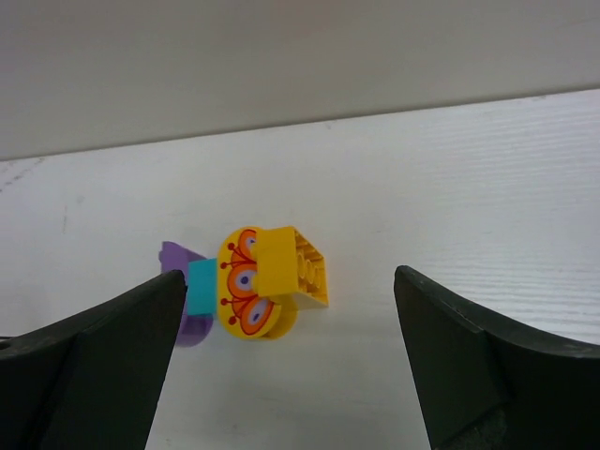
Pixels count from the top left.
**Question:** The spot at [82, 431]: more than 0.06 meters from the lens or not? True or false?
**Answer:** True

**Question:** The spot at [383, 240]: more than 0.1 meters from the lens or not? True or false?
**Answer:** True

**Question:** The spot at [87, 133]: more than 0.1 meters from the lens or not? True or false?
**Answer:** True

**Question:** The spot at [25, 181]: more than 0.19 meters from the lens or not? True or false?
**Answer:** True

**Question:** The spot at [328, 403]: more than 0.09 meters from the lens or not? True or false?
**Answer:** True

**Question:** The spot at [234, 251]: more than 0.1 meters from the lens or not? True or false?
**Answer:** True

